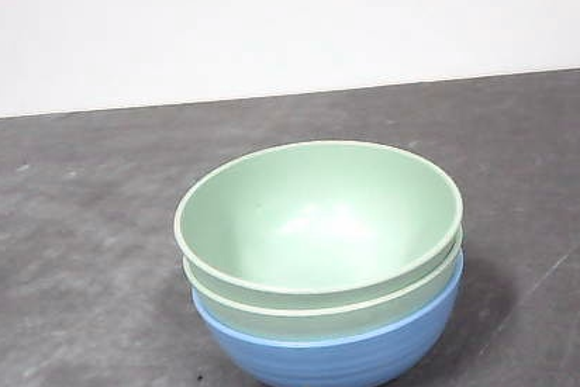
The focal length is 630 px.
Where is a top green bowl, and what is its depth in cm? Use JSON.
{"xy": [320, 224], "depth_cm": 37.1}
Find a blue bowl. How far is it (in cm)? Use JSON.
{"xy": [335, 366], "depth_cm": 27.6}
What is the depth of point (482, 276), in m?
0.385
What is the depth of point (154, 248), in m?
0.485
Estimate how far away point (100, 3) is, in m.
0.754
